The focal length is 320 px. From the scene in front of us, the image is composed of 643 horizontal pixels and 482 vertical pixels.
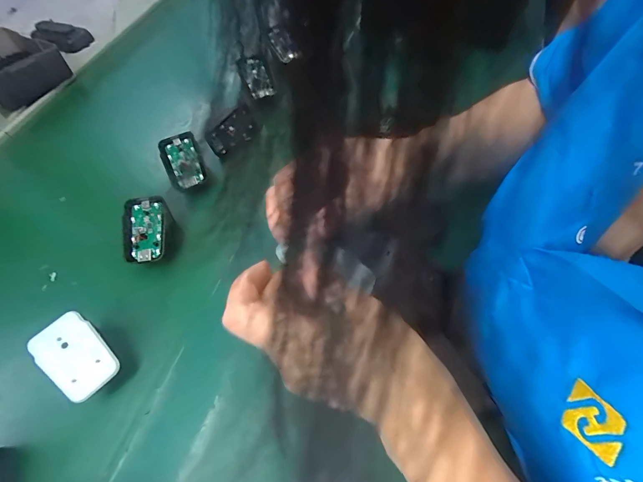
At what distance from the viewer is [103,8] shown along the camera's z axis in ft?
2.42

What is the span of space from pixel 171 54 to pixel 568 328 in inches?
29.33

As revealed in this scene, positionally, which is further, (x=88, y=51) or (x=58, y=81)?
(x=88, y=51)

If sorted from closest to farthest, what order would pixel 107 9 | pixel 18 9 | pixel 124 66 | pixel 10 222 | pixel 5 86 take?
pixel 5 86 < pixel 10 222 < pixel 124 66 < pixel 18 9 < pixel 107 9

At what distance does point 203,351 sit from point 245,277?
166 mm

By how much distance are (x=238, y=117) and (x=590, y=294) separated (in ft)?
1.29

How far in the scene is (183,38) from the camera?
628 millimetres

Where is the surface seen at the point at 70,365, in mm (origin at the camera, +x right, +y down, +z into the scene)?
(-208, 103, 268)

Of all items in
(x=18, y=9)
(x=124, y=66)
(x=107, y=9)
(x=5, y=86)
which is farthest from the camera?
(x=107, y=9)

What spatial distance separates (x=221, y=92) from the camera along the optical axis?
785mm

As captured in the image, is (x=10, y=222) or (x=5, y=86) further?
(x=10, y=222)

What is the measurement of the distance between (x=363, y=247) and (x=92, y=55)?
58.1 cm

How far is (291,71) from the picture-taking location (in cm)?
45.9

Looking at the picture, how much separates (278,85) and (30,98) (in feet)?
1.23

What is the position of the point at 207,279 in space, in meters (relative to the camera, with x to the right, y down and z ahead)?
(-0.298, 0.102, 0.847)

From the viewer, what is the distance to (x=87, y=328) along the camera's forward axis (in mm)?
277

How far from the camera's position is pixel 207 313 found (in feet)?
2.83

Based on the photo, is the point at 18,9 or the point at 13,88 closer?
the point at 13,88

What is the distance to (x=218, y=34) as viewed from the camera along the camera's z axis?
2.334ft

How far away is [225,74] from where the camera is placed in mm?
778

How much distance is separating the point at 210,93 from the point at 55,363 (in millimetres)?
670

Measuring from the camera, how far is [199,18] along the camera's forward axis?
642mm

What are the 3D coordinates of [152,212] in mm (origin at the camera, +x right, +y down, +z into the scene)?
(-179, -31, 342)
